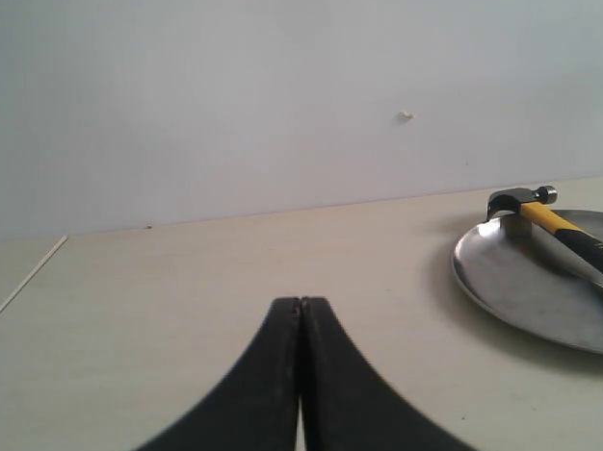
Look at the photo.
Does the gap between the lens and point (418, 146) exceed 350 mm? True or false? true
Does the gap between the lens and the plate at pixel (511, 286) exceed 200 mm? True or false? true
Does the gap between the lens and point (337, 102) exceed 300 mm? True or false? true
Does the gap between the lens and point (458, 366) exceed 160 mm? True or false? true
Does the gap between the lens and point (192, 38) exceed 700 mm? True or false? false
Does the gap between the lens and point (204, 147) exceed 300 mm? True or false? true
